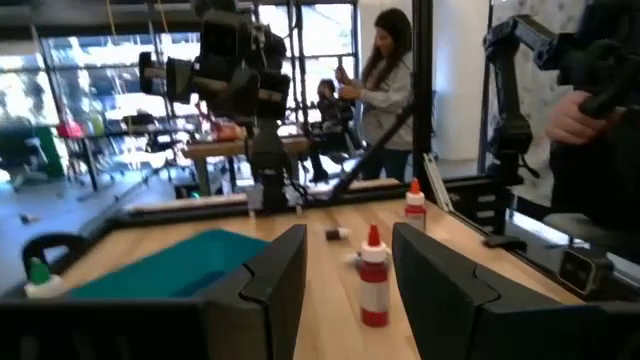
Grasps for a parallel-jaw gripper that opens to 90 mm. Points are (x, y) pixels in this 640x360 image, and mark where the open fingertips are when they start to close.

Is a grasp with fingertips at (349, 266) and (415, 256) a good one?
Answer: No

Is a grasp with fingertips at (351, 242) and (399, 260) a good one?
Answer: Yes

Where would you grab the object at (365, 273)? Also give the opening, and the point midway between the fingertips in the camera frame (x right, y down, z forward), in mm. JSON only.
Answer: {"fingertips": [[343, 257], [404, 246]], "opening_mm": 71, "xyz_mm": [58, 75, 354]}

